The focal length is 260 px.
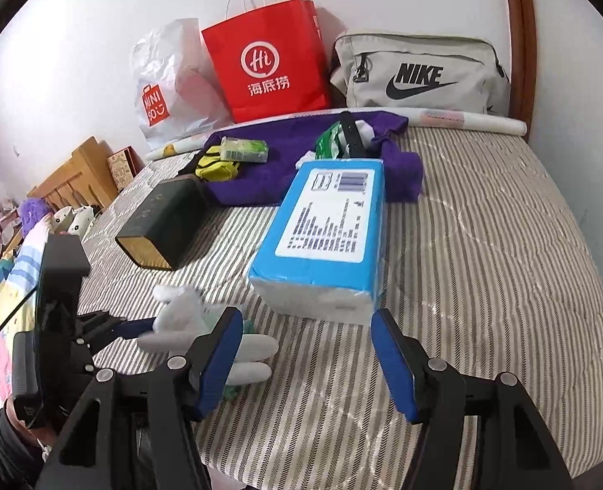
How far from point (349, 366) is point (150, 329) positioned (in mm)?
174

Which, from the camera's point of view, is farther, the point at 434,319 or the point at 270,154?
the point at 270,154

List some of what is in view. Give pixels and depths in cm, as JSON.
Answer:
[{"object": "purple cloth", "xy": [260, 182], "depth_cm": 31.3}, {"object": "red bag", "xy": [268, 60], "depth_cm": 43.4}, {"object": "grey-and-white striped mattress", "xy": [491, 254], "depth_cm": 20.9}, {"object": "blue tissue pack", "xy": [327, 229], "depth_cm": 19.5}, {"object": "black-and-gold box", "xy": [163, 220], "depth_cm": 27.1}]

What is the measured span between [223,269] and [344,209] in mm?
149

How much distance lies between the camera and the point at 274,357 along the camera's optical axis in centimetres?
19.8

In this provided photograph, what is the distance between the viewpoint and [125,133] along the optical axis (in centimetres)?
75.3

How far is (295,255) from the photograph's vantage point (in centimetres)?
18.4

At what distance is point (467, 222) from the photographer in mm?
243

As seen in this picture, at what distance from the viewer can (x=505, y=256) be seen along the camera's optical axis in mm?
202

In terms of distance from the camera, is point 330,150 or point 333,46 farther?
point 333,46

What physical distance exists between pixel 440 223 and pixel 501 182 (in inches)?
5.62

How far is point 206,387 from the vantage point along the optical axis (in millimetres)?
71

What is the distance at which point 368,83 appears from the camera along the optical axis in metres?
0.410

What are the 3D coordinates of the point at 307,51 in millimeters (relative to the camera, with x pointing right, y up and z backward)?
(9, 382, -411)

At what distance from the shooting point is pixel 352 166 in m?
0.246

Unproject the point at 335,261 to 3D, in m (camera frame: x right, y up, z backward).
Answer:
(0.023, -0.011, -0.173)

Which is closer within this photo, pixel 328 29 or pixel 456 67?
pixel 456 67

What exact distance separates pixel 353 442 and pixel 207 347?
133 millimetres
